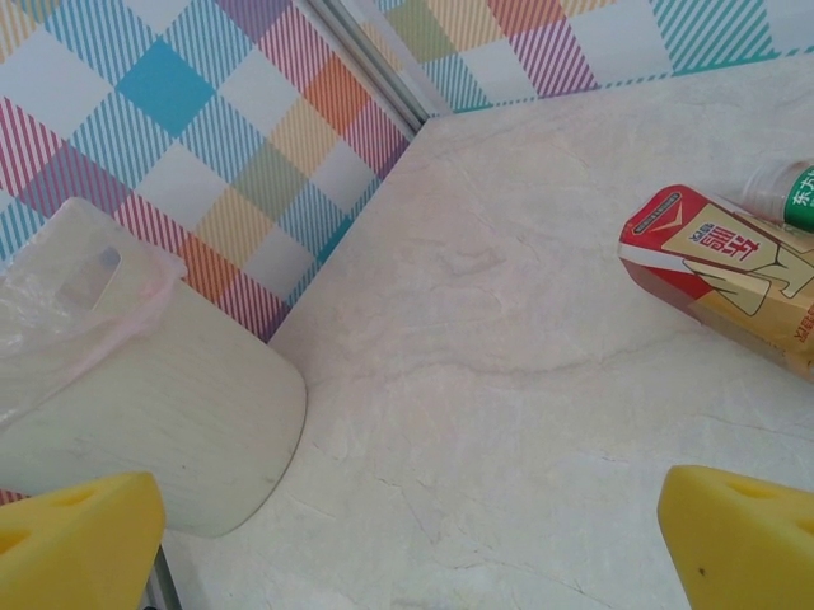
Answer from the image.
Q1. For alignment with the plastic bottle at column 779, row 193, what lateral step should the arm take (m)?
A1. right by 0.227 m

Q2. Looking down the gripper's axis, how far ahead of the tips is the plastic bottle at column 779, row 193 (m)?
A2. about 0.233 m

